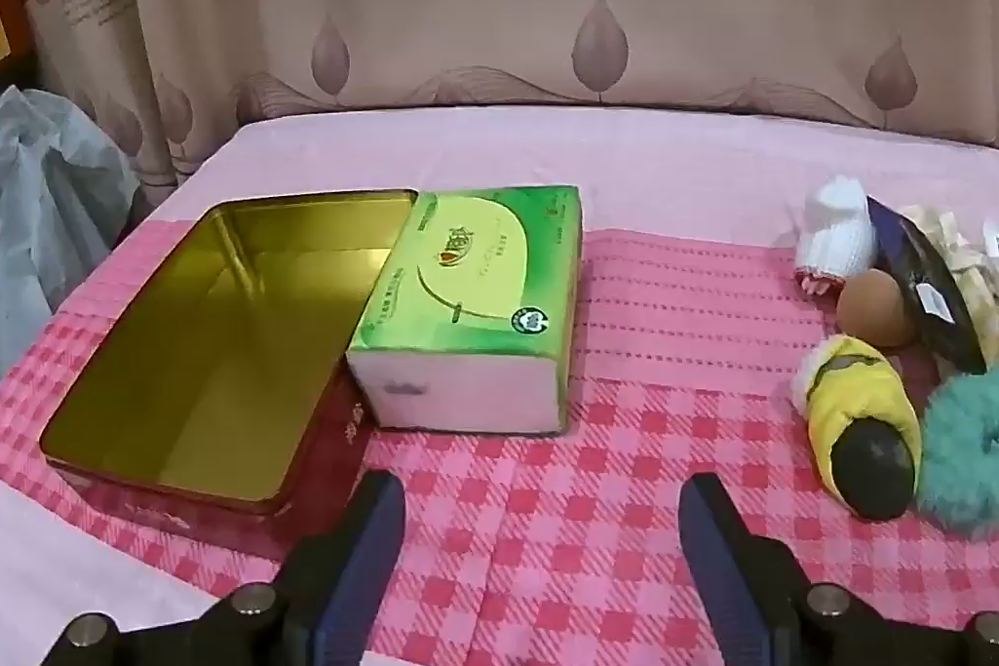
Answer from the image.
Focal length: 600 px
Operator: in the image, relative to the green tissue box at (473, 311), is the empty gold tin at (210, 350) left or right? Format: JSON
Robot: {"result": "left"}
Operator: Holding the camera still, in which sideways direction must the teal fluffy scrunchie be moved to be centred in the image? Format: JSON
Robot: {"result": "left"}
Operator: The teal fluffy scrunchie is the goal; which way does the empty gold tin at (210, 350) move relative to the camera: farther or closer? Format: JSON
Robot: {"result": "closer"}
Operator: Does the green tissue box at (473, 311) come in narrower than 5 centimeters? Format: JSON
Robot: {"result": false}
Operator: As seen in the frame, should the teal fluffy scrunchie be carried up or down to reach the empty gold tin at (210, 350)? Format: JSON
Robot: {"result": "up"}
